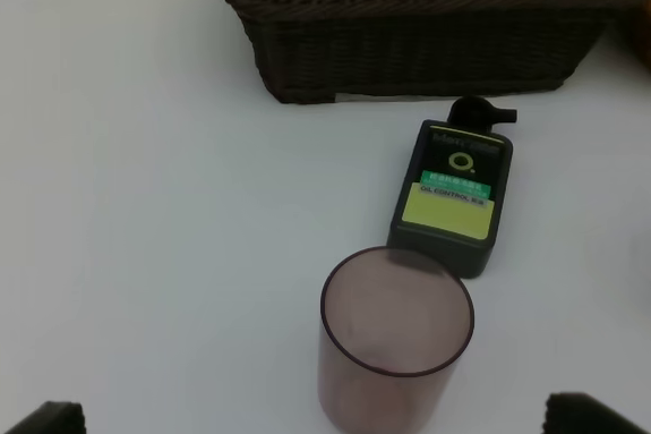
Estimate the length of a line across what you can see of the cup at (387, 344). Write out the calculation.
Physical size ≈ 6.4 cm
Opposite edges: (320, 342), (465, 347)
Size in the image = √((465 − 320)² + (347 − 342)²) = 145 px
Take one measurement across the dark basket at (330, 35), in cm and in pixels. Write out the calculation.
Physical size ≈ 24.6 cm
Opposite edges: (250, 39), (596, 39)
Size in the image = 596 − 250 = 346 px
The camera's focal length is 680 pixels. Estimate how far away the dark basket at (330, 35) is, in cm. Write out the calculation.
Depth = focal length × physical size / size in the image = 680 × 24.6 / 346 = 48.3 cm
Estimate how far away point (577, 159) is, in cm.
50.8
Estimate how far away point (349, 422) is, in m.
0.361
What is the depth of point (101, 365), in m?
0.403
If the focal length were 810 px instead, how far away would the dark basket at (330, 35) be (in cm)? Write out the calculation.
Depth = focal length × physical size / size in the image = 810 × 24.6 / 346 = 57.6 cm
